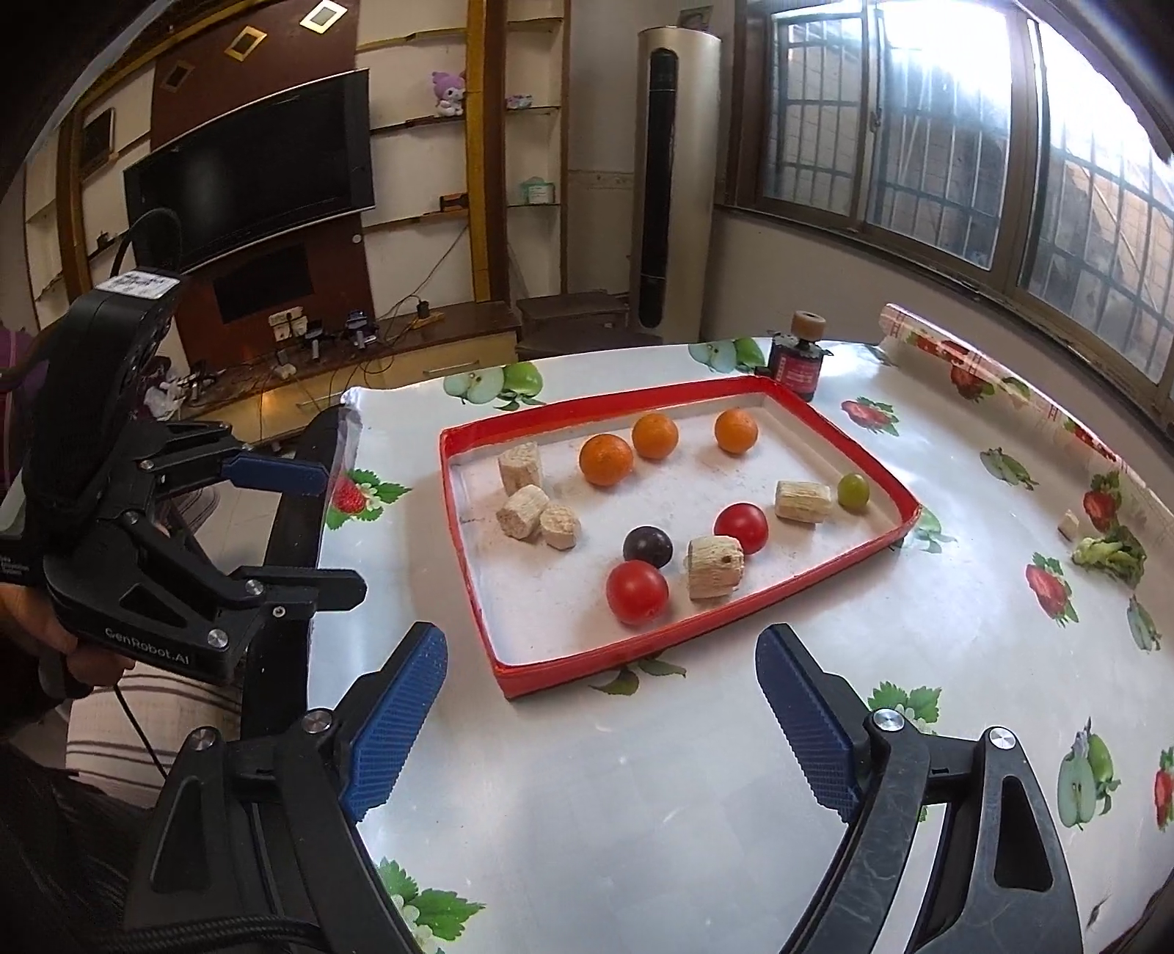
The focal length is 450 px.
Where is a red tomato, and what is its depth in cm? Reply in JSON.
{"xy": [637, 591], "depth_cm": 21.7}
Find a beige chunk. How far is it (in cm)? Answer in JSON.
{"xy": [519, 518], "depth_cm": 26.1}
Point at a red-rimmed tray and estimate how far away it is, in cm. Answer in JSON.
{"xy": [548, 627], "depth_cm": 22.8}
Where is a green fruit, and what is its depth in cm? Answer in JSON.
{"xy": [853, 492], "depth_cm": 28.8}
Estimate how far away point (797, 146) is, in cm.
143.6
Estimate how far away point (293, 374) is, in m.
1.43
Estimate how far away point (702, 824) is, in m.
0.15
